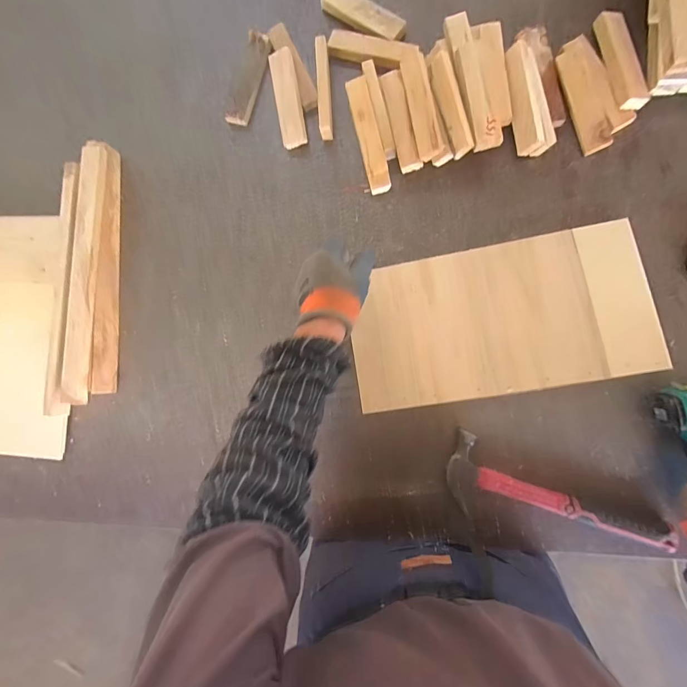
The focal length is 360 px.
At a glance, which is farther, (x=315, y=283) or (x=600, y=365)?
(x=600, y=365)

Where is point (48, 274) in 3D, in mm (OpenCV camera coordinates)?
(-551, -128, 664)

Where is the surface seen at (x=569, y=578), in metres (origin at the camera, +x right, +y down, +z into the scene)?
(0.858, 0.889, 1.349)

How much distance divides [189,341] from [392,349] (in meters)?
0.356

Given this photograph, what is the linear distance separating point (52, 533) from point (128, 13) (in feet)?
6.573

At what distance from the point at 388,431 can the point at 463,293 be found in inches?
9.79

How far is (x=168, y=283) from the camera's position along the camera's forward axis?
0.638 meters

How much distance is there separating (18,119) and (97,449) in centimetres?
65.2

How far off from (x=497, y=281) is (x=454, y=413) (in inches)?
8.55

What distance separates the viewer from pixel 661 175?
540mm

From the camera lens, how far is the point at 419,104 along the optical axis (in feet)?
1.786

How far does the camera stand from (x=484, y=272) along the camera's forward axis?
1.813ft

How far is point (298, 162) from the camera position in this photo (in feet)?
2.045

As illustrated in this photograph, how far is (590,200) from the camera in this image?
1.819ft

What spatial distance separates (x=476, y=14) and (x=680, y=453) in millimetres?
756

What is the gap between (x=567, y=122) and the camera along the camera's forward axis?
558 millimetres

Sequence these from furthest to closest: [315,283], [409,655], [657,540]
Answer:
1. [657,540]
2. [315,283]
3. [409,655]

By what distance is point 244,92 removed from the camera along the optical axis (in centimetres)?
63.0

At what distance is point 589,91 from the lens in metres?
0.528

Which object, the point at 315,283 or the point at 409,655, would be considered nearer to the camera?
the point at 409,655

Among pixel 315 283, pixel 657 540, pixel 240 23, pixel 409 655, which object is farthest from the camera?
pixel 240 23

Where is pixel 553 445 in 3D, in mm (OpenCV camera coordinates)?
(322, 156, 547)

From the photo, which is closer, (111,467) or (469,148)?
(469,148)
